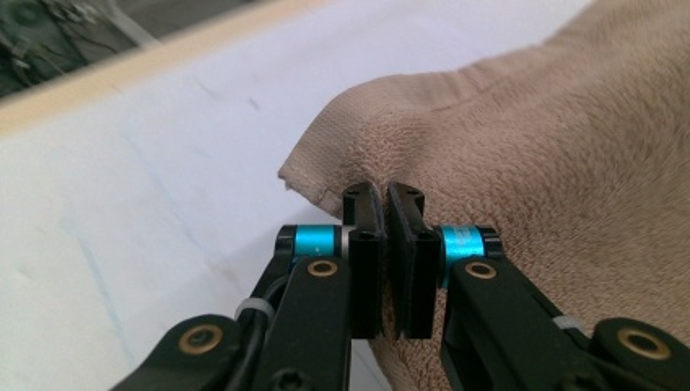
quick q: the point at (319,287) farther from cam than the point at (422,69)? no
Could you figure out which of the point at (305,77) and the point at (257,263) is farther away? point at (305,77)
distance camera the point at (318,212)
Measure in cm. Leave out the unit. 22.1
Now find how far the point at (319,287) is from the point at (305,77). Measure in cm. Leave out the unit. 26.6
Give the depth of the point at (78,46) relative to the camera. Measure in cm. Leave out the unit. 137.7
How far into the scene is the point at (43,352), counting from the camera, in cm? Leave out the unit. 17.6
